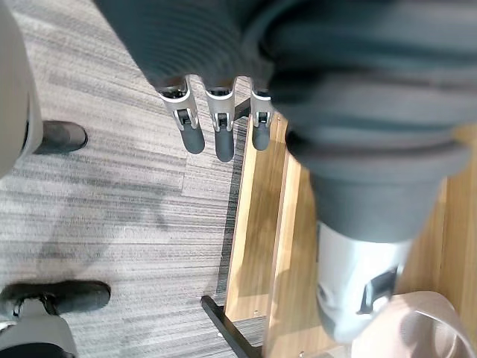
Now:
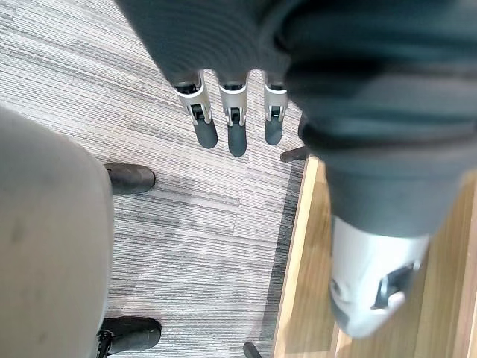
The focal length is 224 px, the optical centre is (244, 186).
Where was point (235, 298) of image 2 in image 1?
[189, 256]
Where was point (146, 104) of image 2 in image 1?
[68, 55]
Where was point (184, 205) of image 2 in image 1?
[124, 165]
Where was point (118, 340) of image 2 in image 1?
[60, 301]
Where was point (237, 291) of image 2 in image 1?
[190, 249]
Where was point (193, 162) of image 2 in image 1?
[129, 119]
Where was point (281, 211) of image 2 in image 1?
[230, 171]
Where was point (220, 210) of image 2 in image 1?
[165, 170]
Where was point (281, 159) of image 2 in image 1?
hidden
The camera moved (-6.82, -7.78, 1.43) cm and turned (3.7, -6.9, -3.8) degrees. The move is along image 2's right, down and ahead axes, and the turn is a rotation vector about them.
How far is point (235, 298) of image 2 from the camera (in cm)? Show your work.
Same point in image 1: (189, 256)
Lens distortion: small
Without the rotation = (189, 256) rotated by (-3.7, 6.9, 3.8) degrees = (211, 267)
Disparity in y = 267 - 298 = -31 px
Pixels from centre = 267 - 186 = 81 px
Depth = (focal length · move down - pixels from centre · move ahead) / disparity = (224 · (-7.78) - 81 · 1.43) / (-31) = (-1742.72 - 115.83) / (-31) = -1858.55 / (-31) = 60.0 cm
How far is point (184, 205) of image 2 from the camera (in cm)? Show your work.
Same point in image 1: (124, 165)
Lens distortion: small
Without the rotation = (124, 165) rotated by (-3.7, 6.9, 3.8) degrees = (158, 174)
Disparity in y = 174 - 205 = -31 px
Pixels from centre = 174 - 186 = -12 px
Depth = (focal length · move down - pixels from centre · move ahead) / disparity = (224 · (-7.78) - (-12) · 1.43) / (-31) = (-1742.72 - (-17.16)) / (-31) = -1725.56 / (-31) = 55.7 cm
